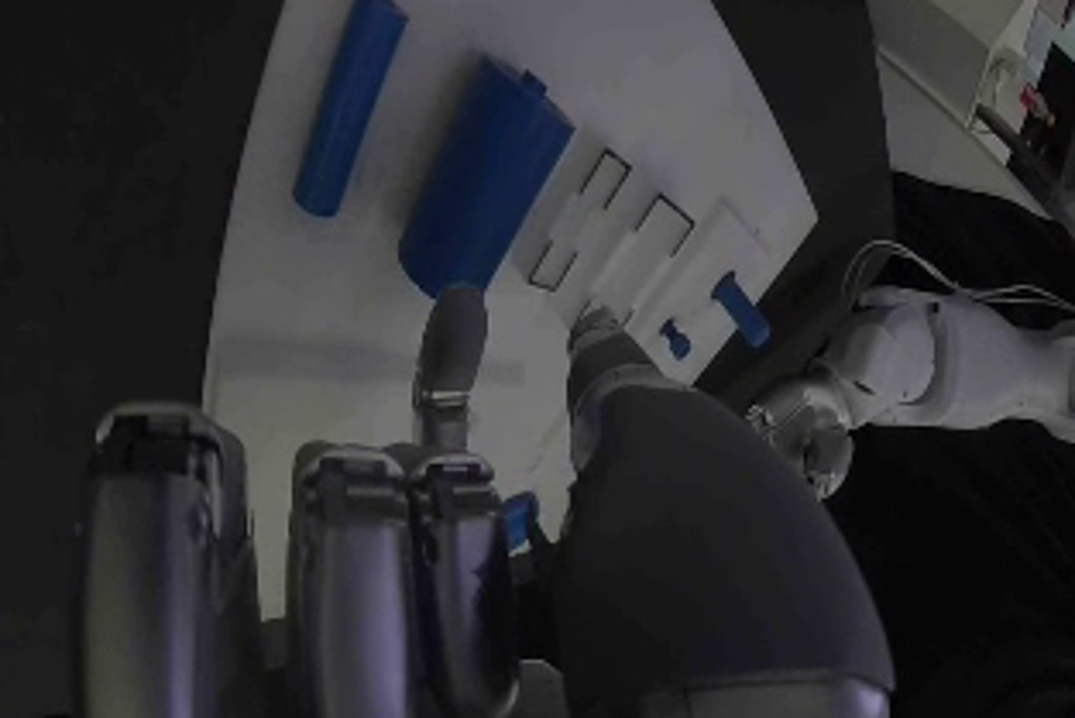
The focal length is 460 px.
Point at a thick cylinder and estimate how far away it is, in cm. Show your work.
Location: (482, 163)
Endpoints: (432, 161), (527, 209)
Size in pixels = √((527 − 432)² + (209 − 161)²) = 106 px
True size ≈ 3.1 cm
Depth = focal length × true size ÷ size in pixels = 460 × 3.1 ÷ 106 = 13.5 cm
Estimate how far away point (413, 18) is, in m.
0.104
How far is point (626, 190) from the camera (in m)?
0.184
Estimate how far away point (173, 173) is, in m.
0.099
